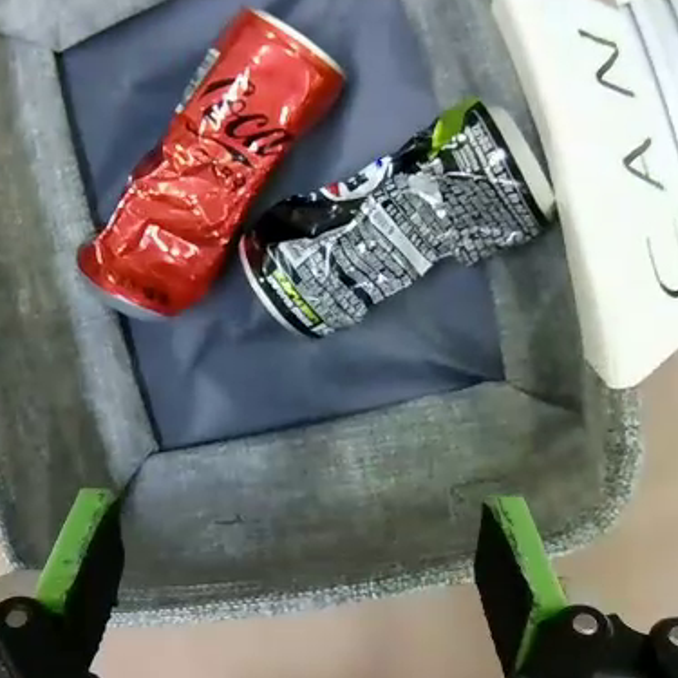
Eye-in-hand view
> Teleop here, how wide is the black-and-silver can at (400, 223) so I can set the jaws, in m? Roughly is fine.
Maybe 0.04 metres.
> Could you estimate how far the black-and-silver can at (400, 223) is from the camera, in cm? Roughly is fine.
The depth is 22 centimetres.
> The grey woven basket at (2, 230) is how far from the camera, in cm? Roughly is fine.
Looks like 27 centimetres.
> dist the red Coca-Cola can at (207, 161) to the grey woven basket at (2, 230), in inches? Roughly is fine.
approx 4 inches
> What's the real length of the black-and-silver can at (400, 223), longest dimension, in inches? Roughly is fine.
It measures roughly 4 inches.
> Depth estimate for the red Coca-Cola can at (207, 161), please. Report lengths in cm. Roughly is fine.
It's about 24 centimetres away.
